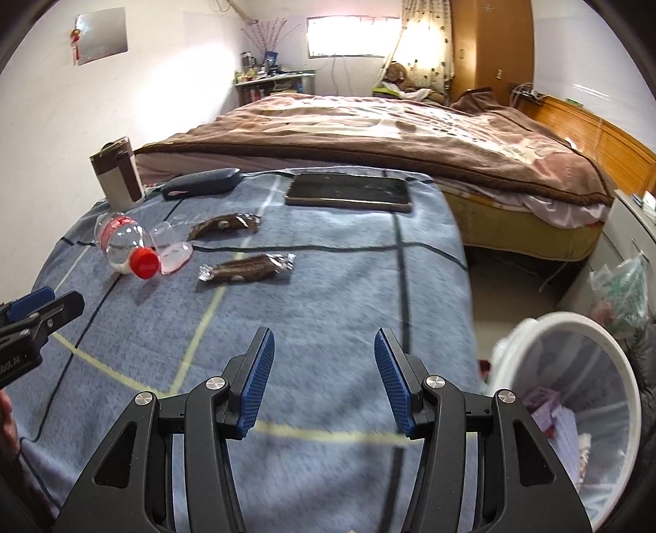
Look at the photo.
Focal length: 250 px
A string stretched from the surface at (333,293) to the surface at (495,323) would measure 31.2 inches.
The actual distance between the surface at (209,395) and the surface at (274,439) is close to 3.2 inches.
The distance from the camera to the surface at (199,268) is 9.2 inches.
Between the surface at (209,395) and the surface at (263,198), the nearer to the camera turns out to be the surface at (209,395).
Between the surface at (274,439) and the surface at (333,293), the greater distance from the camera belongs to the surface at (333,293).
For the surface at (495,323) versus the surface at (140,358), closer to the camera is the surface at (140,358).
